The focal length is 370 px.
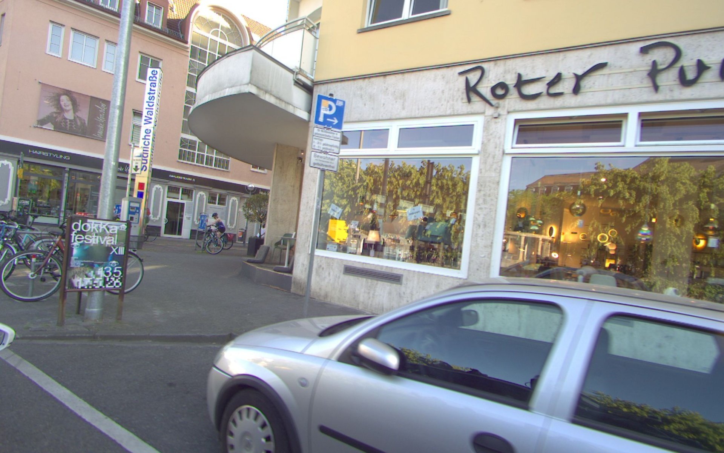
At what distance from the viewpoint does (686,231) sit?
348 inches

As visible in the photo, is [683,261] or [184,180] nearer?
[683,261]

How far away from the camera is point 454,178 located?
563 inches

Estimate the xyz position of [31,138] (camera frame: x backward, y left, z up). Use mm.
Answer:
(-18158, 16199, 4598)

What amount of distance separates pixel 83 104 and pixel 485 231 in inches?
873

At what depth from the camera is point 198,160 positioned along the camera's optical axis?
23.1 metres

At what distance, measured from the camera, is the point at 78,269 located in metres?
4.50

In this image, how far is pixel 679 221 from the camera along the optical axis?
29.1ft

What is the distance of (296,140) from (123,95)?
16.5 ft

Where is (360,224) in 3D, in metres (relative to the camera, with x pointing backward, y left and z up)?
(-7.67, 0.07, 0.24)

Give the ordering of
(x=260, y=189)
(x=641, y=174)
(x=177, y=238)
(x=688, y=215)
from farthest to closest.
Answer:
(x=260, y=189)
(x=177, y=238)
(x=641, y=174)
(x=688, y=215)

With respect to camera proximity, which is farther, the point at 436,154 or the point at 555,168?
the point at 555,168

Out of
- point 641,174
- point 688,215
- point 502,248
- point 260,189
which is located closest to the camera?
point 502,248

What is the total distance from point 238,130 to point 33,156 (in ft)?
51.5

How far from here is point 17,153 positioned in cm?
1782

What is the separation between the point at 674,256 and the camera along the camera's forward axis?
8.72 meters

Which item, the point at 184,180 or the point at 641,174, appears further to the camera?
the point at 184,180

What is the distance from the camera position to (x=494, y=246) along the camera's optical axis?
5.84m

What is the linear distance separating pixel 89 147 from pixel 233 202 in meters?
7.96

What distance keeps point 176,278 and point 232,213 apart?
16707 mm

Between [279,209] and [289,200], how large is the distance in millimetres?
391

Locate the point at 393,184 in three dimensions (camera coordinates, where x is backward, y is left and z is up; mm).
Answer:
(-17444, -1383, 2331)

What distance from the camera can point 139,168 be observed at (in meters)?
10.7
